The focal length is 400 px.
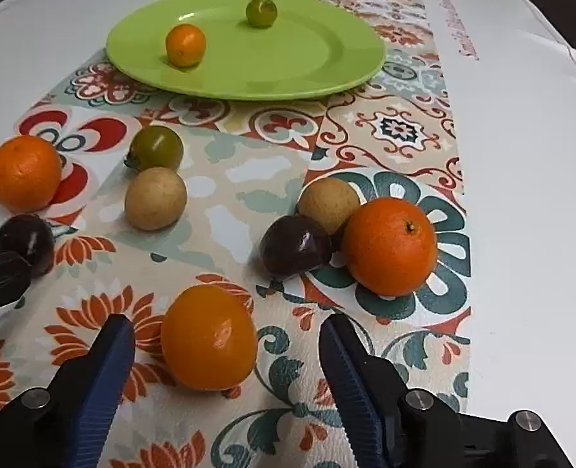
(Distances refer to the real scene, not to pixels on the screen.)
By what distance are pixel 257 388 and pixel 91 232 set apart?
0.341 feet

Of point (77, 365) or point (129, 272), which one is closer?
point (77, 365)

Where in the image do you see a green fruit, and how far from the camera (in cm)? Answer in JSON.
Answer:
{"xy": [262, 13], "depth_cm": 30.5}

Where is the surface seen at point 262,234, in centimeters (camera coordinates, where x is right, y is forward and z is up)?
(-1.1, 18.0, 0.0)

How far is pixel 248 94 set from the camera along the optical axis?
21.6 centimetres

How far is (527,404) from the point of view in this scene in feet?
0.456

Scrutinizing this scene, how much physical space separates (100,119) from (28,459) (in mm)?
218

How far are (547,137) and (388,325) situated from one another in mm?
242

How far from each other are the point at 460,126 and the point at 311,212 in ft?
0.531

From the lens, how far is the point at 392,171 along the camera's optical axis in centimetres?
21.9

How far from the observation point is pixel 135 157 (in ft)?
0.579

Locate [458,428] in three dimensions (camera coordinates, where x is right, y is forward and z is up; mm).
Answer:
(36, 69, -39)

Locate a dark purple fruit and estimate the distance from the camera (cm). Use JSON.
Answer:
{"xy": [26, 242], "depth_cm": 13.7}

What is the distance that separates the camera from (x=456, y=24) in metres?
0.425

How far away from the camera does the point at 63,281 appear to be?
15.0 centimetres

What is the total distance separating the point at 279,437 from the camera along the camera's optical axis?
4.92 inches

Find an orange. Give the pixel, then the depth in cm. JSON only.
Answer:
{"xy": [210, 337], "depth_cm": 11.9}

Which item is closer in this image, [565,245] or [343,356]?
[343,356]

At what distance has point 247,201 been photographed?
0.628ft

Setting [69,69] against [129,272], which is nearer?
[129,272]

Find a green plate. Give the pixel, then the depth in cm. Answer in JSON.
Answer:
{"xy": [325, 61], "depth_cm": 28.2}
